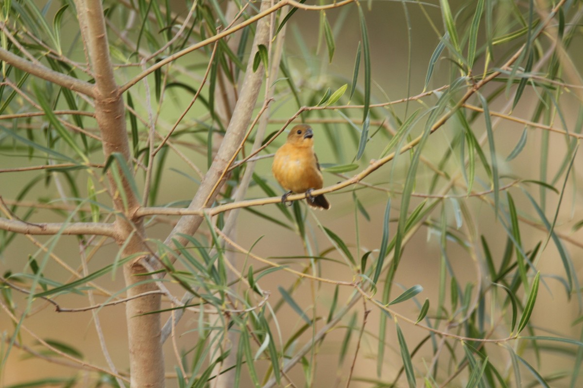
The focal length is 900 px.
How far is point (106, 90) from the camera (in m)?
0.979
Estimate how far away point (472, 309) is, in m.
1.330
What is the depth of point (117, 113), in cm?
99.0
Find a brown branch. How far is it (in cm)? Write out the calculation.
Position in the image: (104, 305)
Opposite edges: (56, 311), (162, 292)
Span in the image = sqrt((162 - 56)^2 + (311 - 292)^2) = 108 px
True span: about 11.4 cm
Depth = focal length * true span / span in the image = 900 * 11.4 / 108 = 95.0 cm
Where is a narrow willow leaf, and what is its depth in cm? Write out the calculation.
Position in the image: (492, 152)
Opposite edges: (483, 95), (496, 216)
Span in the image = sqrt((496 - 483)^2 + (216 - 95)^2) = 122 px
True span: about 12.1 cm
Depth = focal length * true span / span in the image = 900 * 12.1 / 122 = 89.3 cm
